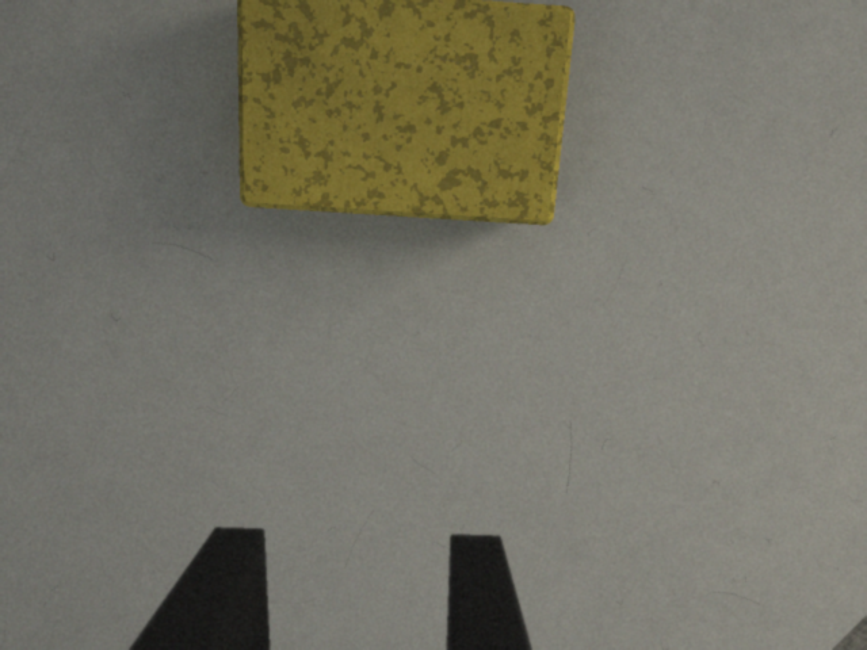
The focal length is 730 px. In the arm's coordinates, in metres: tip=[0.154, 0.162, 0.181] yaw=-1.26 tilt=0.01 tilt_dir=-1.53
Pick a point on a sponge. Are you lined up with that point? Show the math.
Sponge: pixel (403, 107)
Where the gripper would land: (411, 272)
Offset right in the picture ≈ -0.003 m
Offset up in the picture ≈ 0.063 m
Picture right, in the arm's axes = (cos(yaw), sin(yaw)) = (cos(-1.26), sin(-1.26)) = (0.306, -0.952)
Picture up, in the arm's axes = (-sin(yaw), cos(yaw)) = (0.952, 0.306)
Move = offset right · picture right + offset up · picture up = -0.003 · (0.306, -0.952) + 0.063 · (0.952, 0.306) = (0.059, 0.022) m
Goal = tip + move = (0.154, 0.162) + (0.059, 0.022) = (0.213, 0.184) m
Length of the move = √(0.059² + 0.022²) = 0.063 m
Lined up (within 0.02 m)? 0.063 ≥ 0.02, so no
